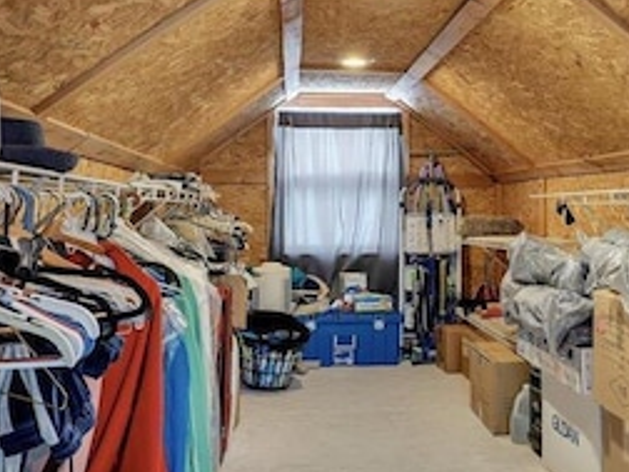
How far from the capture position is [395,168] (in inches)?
289

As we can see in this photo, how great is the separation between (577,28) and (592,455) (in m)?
1.78

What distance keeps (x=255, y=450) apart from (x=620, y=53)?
2657 mm

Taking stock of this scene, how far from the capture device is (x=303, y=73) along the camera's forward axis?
5794 millimetres

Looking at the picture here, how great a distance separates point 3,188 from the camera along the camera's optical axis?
1.84 meters

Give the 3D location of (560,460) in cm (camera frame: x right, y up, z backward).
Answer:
(113, -103, -361)

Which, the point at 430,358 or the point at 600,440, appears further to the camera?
the point at 430,358

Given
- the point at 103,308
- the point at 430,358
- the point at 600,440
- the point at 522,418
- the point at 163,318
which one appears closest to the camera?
the point at 103,308

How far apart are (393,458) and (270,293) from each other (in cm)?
229

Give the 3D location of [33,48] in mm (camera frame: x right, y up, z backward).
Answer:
(-808, 553, -2510)

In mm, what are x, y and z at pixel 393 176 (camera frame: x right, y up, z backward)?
(740, 551, -7344)

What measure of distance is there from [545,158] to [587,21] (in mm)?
2556

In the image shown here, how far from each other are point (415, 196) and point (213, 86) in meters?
2.74

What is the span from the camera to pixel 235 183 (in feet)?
24.0

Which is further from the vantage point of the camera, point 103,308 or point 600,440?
point 600,440

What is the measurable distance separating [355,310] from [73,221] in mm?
4163

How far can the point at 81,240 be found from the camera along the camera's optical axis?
2312 millimetres

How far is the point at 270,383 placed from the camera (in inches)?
222

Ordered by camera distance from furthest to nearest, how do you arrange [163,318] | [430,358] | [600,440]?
[430,358] → [600,440] → [163,318]

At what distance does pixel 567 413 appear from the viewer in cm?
355

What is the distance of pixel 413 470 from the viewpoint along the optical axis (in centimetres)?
387

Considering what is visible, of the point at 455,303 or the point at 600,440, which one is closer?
the point at 600,440

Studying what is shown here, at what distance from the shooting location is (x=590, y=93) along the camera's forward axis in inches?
150
